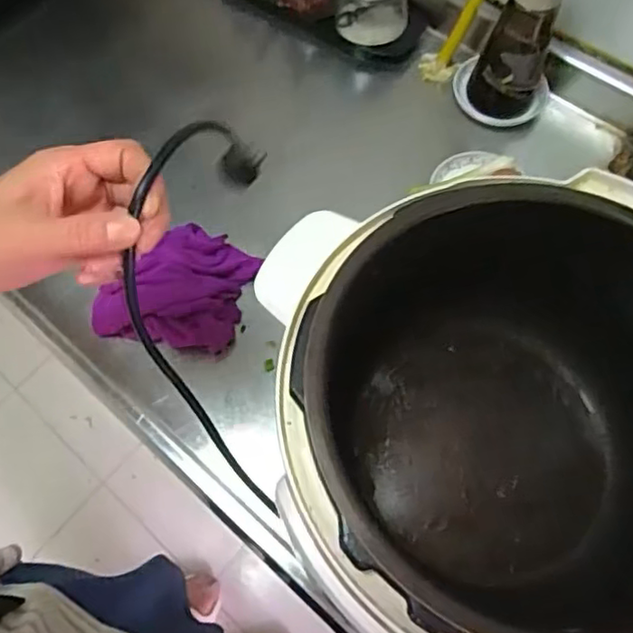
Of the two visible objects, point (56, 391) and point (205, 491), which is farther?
point (56, 391)

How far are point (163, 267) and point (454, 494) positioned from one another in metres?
0.313

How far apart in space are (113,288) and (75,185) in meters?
0.259

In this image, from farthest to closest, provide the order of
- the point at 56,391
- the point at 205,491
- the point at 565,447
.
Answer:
the point at 56,391 → the point at 205,491 → the point at 565,447

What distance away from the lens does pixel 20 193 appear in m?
0.320

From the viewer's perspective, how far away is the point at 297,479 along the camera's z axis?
336 mm

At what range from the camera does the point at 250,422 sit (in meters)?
0.566

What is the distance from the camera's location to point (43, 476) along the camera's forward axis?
139.6 centimetres

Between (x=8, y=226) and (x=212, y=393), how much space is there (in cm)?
29.3

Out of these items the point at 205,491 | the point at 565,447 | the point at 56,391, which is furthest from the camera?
the point at 56,391

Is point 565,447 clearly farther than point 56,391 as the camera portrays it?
No

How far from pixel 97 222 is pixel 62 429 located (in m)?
1.230

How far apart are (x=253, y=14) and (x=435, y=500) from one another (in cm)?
64.5

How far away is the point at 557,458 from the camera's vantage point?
1.501ft

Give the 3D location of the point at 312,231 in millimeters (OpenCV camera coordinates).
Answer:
(-5, -54, 393)

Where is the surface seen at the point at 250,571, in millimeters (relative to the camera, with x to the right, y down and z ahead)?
(-140, 501, 1295)

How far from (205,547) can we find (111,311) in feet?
2.883

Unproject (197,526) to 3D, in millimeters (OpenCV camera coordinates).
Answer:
(-256, 433, 1345)

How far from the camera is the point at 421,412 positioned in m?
0.481

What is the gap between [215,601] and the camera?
1.286 m

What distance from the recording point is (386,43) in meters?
0.757

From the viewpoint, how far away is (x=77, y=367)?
0.599m
